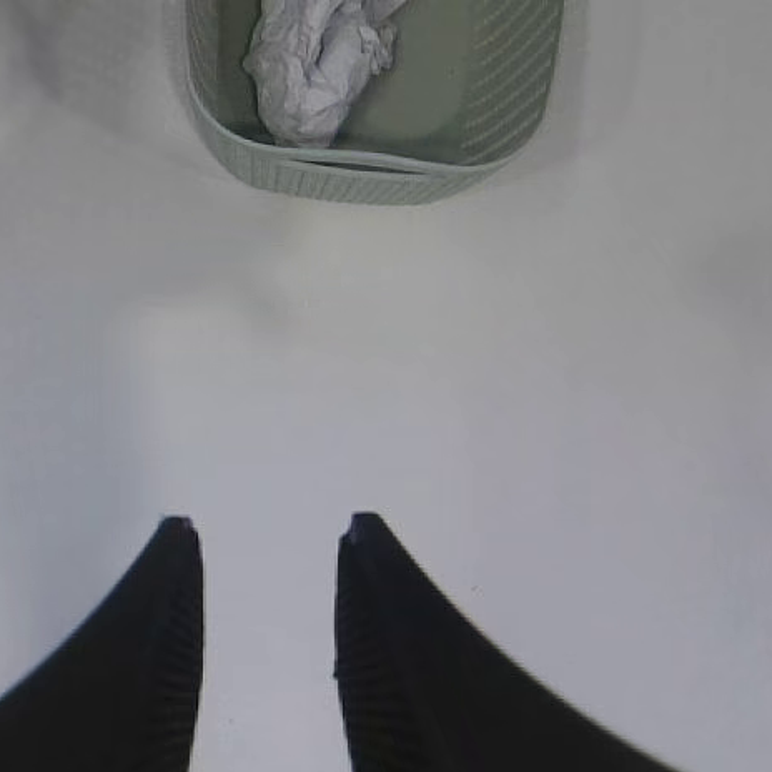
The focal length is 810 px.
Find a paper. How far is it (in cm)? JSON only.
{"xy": [313, 59], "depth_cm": 37.7}
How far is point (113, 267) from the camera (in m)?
0.40
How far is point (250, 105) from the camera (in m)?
0.41
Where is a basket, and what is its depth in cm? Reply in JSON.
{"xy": [471, 142], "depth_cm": 39.8}
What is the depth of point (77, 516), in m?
0.39
